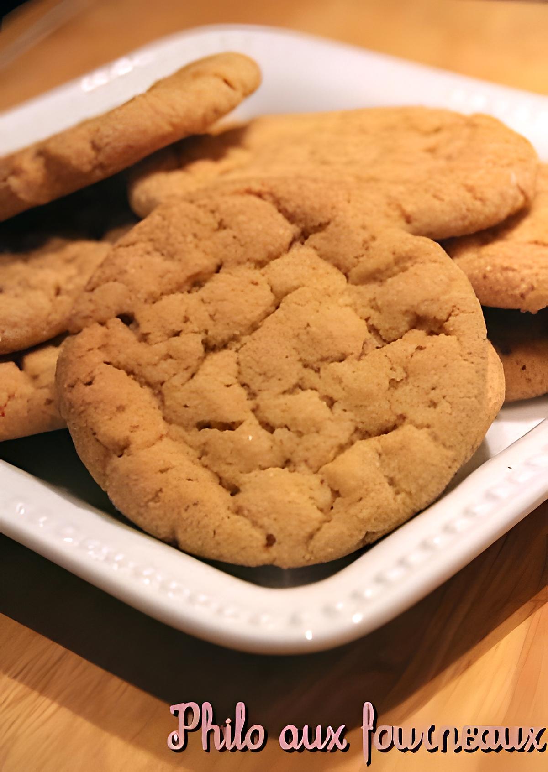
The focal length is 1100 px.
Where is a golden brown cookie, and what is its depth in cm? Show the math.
Position in the image: (273, 373)
Endpoints: (60, 380), (486, 367)
Apparent span = √((486 − 60)² + (380 − 367)²) = 426 px
Real span ≈ 7.8 cm
Distance = focal length × real span ÷ apparent span = 1100 × 7.8 ÷ 426 = 20.1 cm
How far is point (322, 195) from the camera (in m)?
0.216
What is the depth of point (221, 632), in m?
0.172
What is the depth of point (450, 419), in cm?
19.2
